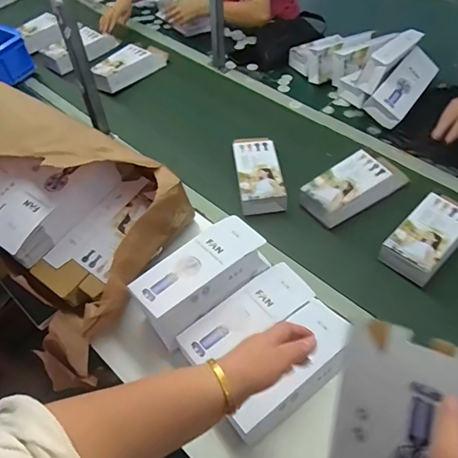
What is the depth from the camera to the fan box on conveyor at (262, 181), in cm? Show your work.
Edges: (253, 138), (265, 213)
Actual span across the view ≈ 18.2 cm
Span in the image = √((265 − 253)² + (213 − 138)²) = 76 px
Focal length ≈ 410 px
Depth = focal length × actual span / span in the image = 410 × 18.2 / 76 = 98.2 cm
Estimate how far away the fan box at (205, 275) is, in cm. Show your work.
Edges: (148, 319), (260, 234)
Actual span across the view ≈ 26.0 cm
Span in the image = √((260 − 148)² + (319 − 234)²) = 141 px
Depth = focal length × actual span / span in the image = 410 × 26.0 / 141 = 75.6 cm
